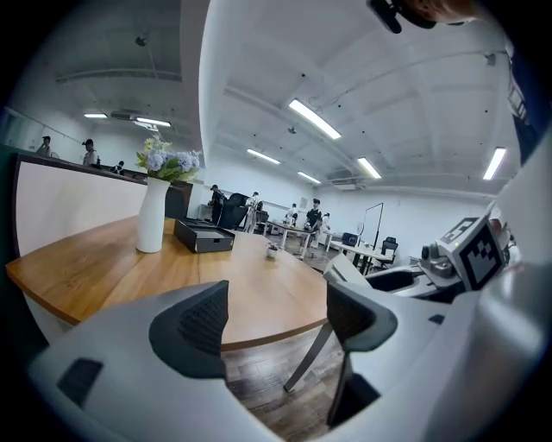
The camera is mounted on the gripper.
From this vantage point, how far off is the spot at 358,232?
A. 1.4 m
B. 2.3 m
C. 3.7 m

B

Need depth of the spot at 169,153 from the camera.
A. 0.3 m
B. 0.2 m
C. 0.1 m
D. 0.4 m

A

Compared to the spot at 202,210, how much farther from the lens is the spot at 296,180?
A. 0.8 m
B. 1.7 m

B

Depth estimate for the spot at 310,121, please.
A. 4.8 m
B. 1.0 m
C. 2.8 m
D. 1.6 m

C

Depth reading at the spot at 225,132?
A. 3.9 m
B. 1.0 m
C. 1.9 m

A

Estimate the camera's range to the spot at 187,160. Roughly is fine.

0.3 m

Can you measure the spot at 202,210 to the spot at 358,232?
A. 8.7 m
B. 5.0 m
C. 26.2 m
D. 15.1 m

B

